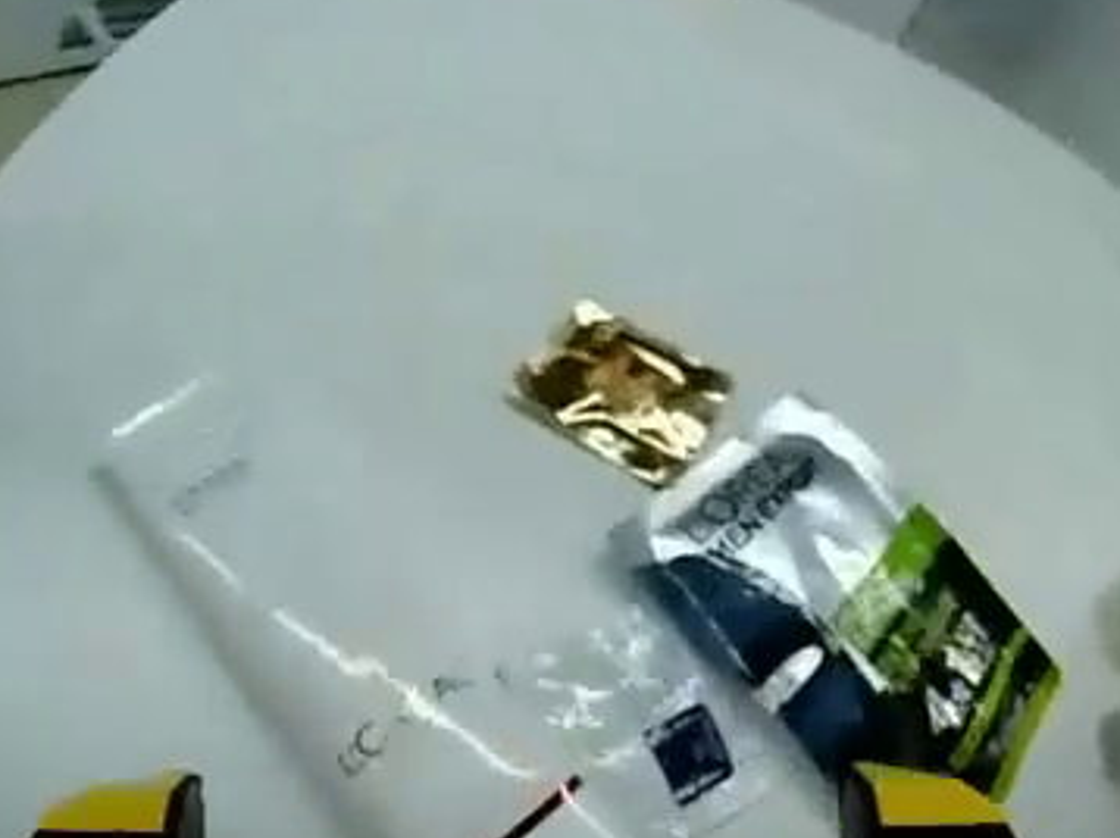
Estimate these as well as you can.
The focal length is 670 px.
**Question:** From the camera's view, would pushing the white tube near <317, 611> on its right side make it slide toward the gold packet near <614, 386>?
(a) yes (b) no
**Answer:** (b) no

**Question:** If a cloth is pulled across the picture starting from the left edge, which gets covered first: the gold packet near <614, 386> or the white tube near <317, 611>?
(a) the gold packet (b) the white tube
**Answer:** (b) the white tube

